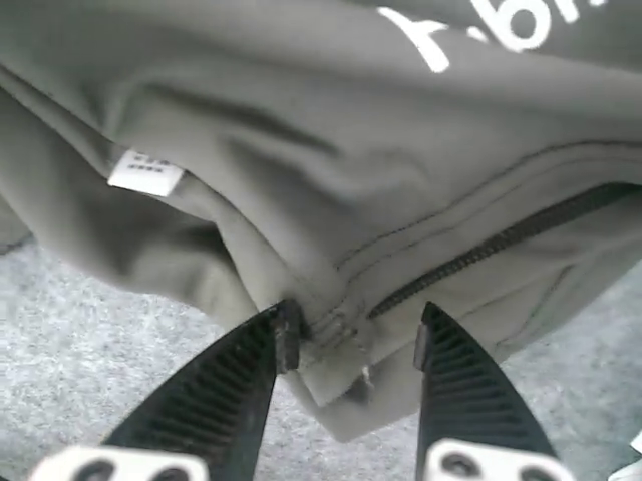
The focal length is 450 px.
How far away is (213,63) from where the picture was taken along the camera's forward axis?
0.109 meters

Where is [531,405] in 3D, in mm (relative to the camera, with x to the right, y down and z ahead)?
(84, 67, 180)

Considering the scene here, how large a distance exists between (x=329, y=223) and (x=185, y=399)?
2.31 inches

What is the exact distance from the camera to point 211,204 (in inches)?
4.69

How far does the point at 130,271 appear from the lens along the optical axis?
125 millimetres

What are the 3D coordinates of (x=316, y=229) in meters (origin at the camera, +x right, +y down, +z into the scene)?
(0.000, -0.002, 0.124)

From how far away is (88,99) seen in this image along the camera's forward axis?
114mm

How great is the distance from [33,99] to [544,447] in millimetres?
134

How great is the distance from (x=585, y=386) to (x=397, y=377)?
8.9 cm

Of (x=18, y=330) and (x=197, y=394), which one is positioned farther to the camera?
(x=18, y=330)

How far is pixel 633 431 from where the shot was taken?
0.185m

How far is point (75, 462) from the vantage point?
69mm

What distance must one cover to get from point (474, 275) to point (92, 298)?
0.131 meters

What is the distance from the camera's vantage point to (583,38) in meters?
0.108

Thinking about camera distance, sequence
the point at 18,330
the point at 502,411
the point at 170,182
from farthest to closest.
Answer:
1. the point at 18,330
2. the point at 170,182
3. the point at 502,411

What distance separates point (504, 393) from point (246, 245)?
0.070m

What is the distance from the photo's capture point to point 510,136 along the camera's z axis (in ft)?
0.387

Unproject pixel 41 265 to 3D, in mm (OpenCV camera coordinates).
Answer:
(-95, 10, 159)

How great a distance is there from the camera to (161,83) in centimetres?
11.2

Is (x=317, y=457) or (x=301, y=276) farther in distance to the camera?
(x=317, y=457)

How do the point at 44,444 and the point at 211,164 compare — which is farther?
the point at 44,444

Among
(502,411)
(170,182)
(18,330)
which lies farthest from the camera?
(18,330)

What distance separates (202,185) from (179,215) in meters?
0.017
